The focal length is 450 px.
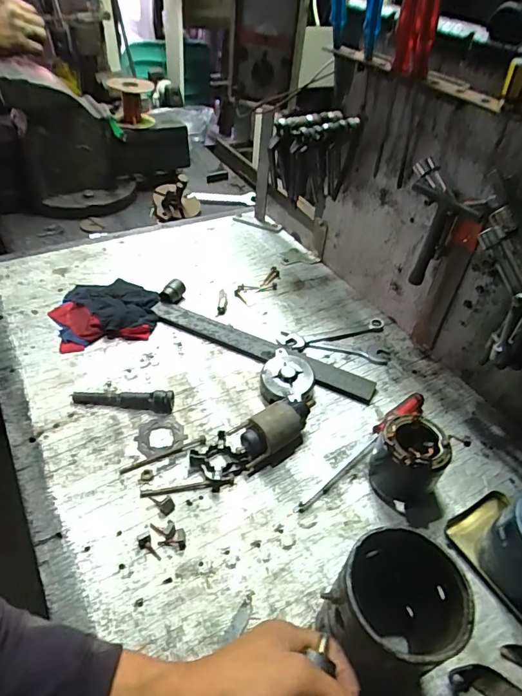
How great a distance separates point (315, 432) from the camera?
574 mm

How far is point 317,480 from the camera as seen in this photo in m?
0.522

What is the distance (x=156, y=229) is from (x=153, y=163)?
0.749ft

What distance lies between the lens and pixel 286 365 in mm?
610

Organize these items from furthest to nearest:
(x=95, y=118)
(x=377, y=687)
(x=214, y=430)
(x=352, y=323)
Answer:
(x=95, y=118), (x=352, y=323), (x=214, y=430), (x=377, y=687)

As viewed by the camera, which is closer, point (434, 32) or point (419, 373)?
point (434, 32)

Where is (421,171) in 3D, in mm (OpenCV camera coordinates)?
(201, -221, 563)

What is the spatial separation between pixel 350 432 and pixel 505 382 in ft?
0.739

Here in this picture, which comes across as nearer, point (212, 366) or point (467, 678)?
point (467, 678)

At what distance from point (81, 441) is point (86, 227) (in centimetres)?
58.6

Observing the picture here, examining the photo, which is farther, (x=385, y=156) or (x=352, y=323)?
(x=352, y=323)

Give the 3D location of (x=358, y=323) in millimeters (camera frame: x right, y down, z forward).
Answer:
(161, -41, 738)

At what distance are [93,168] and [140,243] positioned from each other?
0.261 m

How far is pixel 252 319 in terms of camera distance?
73.2 centimetres

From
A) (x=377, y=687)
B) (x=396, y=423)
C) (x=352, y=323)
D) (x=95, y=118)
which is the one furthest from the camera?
(x=95, y=118)

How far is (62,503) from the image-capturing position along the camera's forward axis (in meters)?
0.480

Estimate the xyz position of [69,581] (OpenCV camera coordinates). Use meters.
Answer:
(-0.182, 0.222, 0.426)

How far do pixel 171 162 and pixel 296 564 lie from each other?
3.162 feet

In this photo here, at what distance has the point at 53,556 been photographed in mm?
442

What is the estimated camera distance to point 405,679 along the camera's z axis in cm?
34.9

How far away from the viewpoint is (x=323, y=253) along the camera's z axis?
0.865 meters

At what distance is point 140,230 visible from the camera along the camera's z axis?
937 mm

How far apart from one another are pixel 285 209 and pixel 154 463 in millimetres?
598
